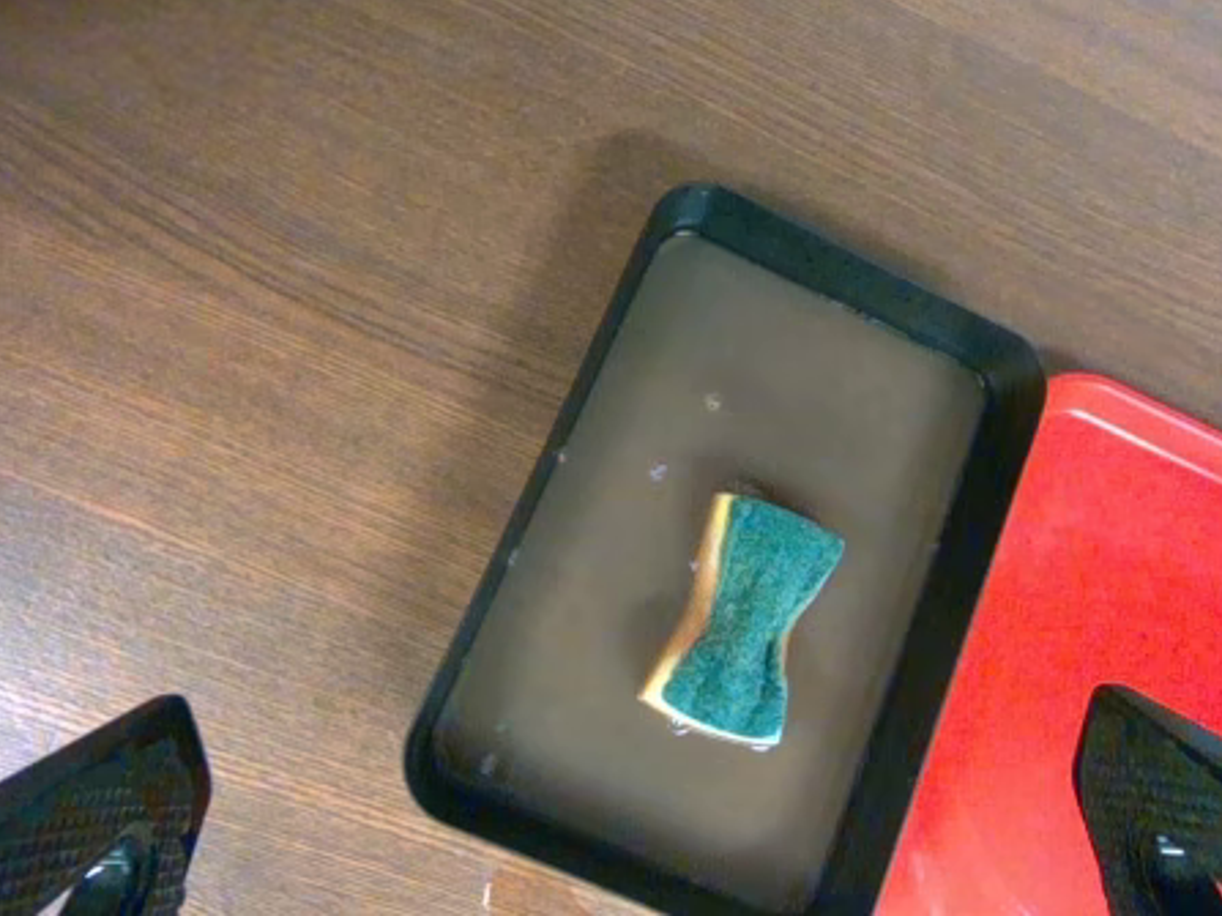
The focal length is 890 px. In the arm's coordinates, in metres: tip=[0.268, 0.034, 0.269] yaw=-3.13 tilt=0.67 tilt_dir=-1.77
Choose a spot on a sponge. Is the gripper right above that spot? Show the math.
Sponge: pixel (769, 556)
Spot straight below the gripper: (529, 640)
Gap right in the image ≈ 0.095 m
Gap up in the image ≈ 0.035 m
Image right, in the arm's axes = (cos(yaw), sin(yaw)) = (cos(-3.13), sin(-3.13)) = (-1.000, -0.012)
Image up, in the arm's axes = (-sin(yaw), cos(yaw)) = (0.012, -1.000)
Move = gap right × image right + gap up × image up = 0.095 × (-1.000, -0.012) + 0.035 × (0.012, -1.000) = (-0.095, -0.036) m
Target = tip + move = (0.268, 0.034) + (-0.095, -0.036) = (0.173, -0.002) m
Length of the move = √((-0.095)² + (-0.036)²) = 0.102 m
Lined up (within 0.02 m)? 0.102 ≥ 0.02, so no
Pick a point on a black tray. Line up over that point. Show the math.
Black tray: pixel (703, 209)
Spot straight below the gripper: (529, 640)
Gap right in the image ≈ 0.069 m
Gap up in the image ≈ 0.186 m
Image right, in the arm's axes = (cos(yaw), sin(yaw)) = (cos(-3.13), sin(-3.13)) = (-1.000, -0.012)
Image up, in the arm's axes = (-sin(yaw), cos(yaw)) = (0.012, -1.000)
Move = gap right × image right + gap up × image up = 0.069 × (-1.000, -0.012) + 0.186 × (0.012, -1.000) = (-0.067, -0.187) m
Target = tip + move = (0.268, 0.034) + (-0.067, -0.187) = (0.201, -0.153) m
Length of the move = √((-0.067)² + (-0.187)²) = 0.199 m
Lined up already (within 0.02 m)? 0.199 ≥ 0.02, so no
